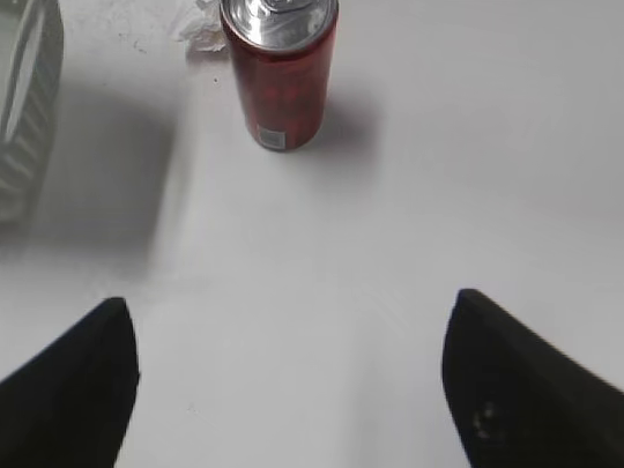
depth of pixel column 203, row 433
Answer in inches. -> 14.4
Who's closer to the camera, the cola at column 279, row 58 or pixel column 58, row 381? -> pixel column 58, row 381
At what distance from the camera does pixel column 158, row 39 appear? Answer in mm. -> 404
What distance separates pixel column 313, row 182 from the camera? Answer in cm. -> 39.2
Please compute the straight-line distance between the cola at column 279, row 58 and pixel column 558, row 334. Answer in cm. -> 26.2
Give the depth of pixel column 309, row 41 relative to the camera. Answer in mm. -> 256
